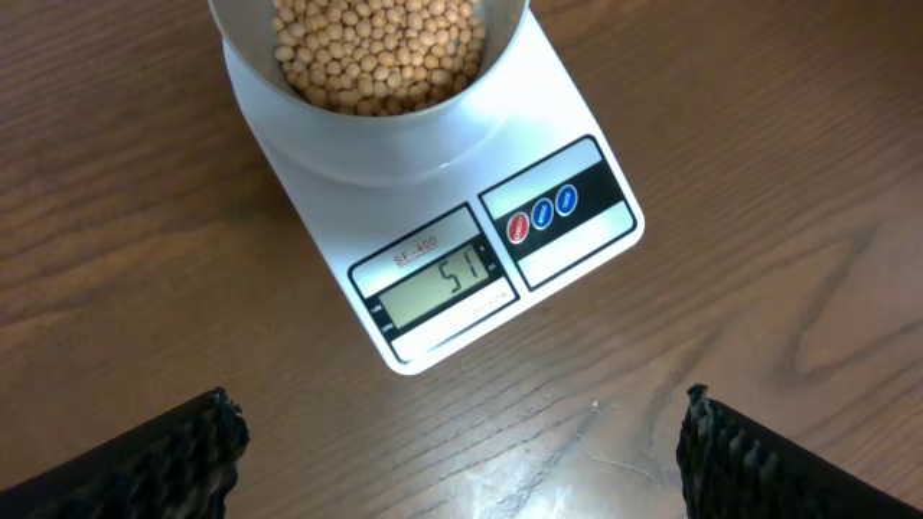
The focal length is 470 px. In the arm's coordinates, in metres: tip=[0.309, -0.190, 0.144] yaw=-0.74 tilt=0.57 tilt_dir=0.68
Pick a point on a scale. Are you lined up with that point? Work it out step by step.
Scale: pixel (476, 267)
Spot straight below the gripper: (437, 359)
Error right in the image ~ 0.018 m
Error up in the image ~ 0.045 m
Image right, in the arm's axes = (cos(yaw), sin(yaw)) = (cos(-0.74), sin(-0.74)) = (0.738, -0.674)
Image up, in the arm's axes = (-sin(yaw), cos(yaw)) = (0.674, 0.738)
Move = error right * image right + error up * image up = 0.018 * (0.738, -0.674) + 0.045 * (0.674, 0.738) = (0.044, 0.021) m
New position = tip + move = (0.309, -0.190) + (0.044, 0.021) = (0.353, -0.169) m
Distance to move = sqrt(0.044**2 + 0.021**2) = 0.049 m
Lined up (within 0.02 m)? 0.049 >= 0.02, so no
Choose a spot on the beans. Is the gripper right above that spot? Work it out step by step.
Beans: pixel (378, 52)
Spot straight below the gripper: (437, 359)
Error right in the image ~ -0.028 m
Error up in the image ~ 0.133 m
Image right, in the arm's axes = (cos(yaw), sin(yaw)) = (cos(-0.74), sin(-0.74)) = (0.738, -0.674)
Image up, in the arm's axes = (-sin(yaw), cos(yaw)) = (0.674, 0.738)
Move = error right * image right + error up * image up = -0.028 * (0.738, -0.674) + 0.133 * (0.674, 0.738) = (0.069, 0.117) m
New position = tip + move = (0.309, -0.190) + (0.069, 0.117) = (0.378, -0.073) m
Distance to move = sqrt(0.069**2 + 0.117**2) = 0.136 m
Lined up (within 0.02 m)? 0.136 >= 0.02, so no
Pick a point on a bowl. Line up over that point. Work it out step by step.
Bowl: pixel (367, 123)
Spot straight below the gripper: (437, 359)
Error right in the image ~ -0.030 m
Error up in the image ~ 0.095 m
Image right, in the arm's axes = (cos(yaw), sin(yaw)) = (cos(-0.74), sin(-0.74)) = (0.738, -0.674)
Image up, in the arm's axes = (-sin(yaw), cos(yaw)) = (0.674, 0.738)
Move = error right * image right + error up * image up = -0.030 * (0.738, -0.674) + 0.095 * (0.674, 0.738) = (0.042, 0.090) m
New position = tip + move = (0.309, -0.190) + (0.042, 0.090) = (0.351, -0.100) m
Distance to move = sqrt(0.042**2 + 0.090**2) = 0.099 m
Already lined up (within 0.02 m)? 0.099 >= 0.02, so no
